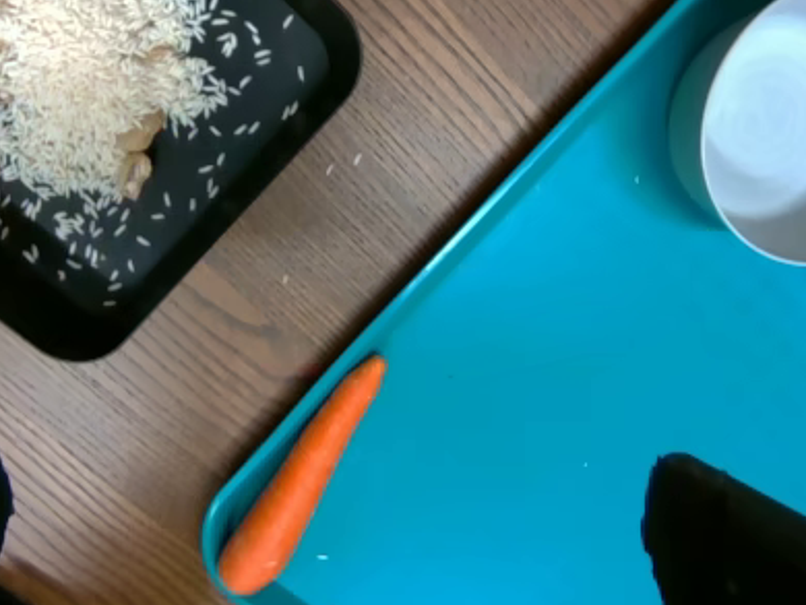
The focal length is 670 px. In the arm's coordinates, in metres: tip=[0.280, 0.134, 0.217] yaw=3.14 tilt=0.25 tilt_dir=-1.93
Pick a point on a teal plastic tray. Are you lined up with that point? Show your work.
Teal plastic tray: pixel (596, 339)
Spot straight below the gripper: (282, 207)
Offset right in the image ≈ 0.158 m
Offset up in the image ≈ -0.068 m
Image right, in the arm's axes = (cos(yaw), sin(yaw)) = (cos(3.14), sin(3.14)) = (-1.000, 0.002)
Image up, in the arm's axes = (-sin(yaw), cos(yaw)) = (-0.002, -1.000)
Move = offset right * image right + offset up * image up = 0.158 * (-1.000, 0.002) + (-0.068) * (-0.002, -1.000) = (-0.158, 0.068) m
Target = tip + move = (0.280, 0.134) + (-0.158, 0.068) = (0.122, 0.202) m
Distance to move = sqrt((-0.158)^2 + 0.068^2) = 0.172 m
Lined up (within 0.02 m)? 0.172 >= 0.02, so no
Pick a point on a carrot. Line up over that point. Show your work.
Carrot: pixel (259, 548)
Spot straight below the gripper: (282, 207)
Offset right in the image ≈ -0.013 m
Offset up in the image ≈ -0.160 m
Image right, in the arm's axes = (cos(yaw), sin(yaw)) = (cos(3.14), sin(3.14)) = (-1.000, 0.002)
Image up, in the arm's axes = (-sin(yaw), cos(yaw)) = (-0.002, -1.000)
Move = offset right * image right + offset up * image up = -0.013 * (-1.000, 0.002) + (-0.160) * (-0.002, -1.000) = (0.013, 0.160) m
Target = tip + move = (0.280, 0.134) + (0.013, 0.160) = (0.293, 0.294) m
Distance to move = sqrt(0.013^2 + 0.160^2) = 0.161 m
Lined up to begin with (within 0.02 m)? 0.161 >= 0.02, so no
